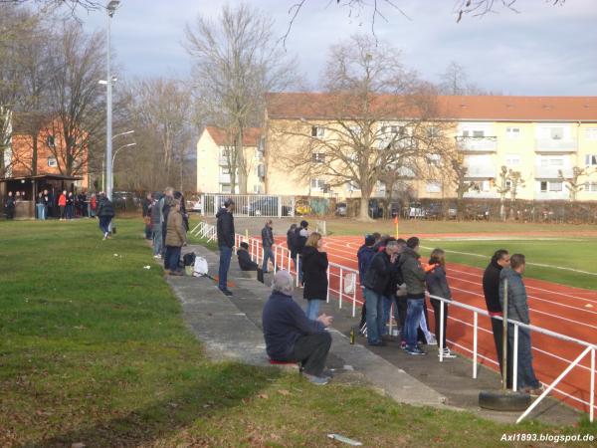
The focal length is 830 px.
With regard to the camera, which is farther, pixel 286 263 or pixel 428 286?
pixel 286 263

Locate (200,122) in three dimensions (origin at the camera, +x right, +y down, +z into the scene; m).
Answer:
(-8.16, -8.41, 68.81)

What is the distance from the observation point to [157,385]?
26.4 feet

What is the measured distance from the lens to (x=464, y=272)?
1130 inches

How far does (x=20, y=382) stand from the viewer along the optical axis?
7664 mm

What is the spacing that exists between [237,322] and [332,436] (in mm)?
6257

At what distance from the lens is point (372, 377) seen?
10.1 metres

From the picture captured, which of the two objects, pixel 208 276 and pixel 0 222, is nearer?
pixel 208 276

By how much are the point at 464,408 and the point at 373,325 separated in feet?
14.7

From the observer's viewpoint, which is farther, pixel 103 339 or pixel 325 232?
pixel 325 232

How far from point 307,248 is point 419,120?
5008 centimetres

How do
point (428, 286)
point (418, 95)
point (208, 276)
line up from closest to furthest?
point (428, 286) < point (208, 276) < point (418, 95)

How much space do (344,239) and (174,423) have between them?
40973mm

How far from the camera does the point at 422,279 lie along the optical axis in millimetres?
12844

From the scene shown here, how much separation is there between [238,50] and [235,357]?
59.6 metres

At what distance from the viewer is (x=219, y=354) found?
10172 mm

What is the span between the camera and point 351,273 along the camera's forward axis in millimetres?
18875

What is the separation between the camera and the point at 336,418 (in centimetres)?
744

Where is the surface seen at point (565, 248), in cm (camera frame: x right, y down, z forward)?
(1396, 127, 4319)

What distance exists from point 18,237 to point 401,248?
779 inches

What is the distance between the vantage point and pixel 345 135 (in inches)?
2547

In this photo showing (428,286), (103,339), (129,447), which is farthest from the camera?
(428,286)

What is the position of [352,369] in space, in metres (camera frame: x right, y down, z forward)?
(0.68, 1.82, 10.29)
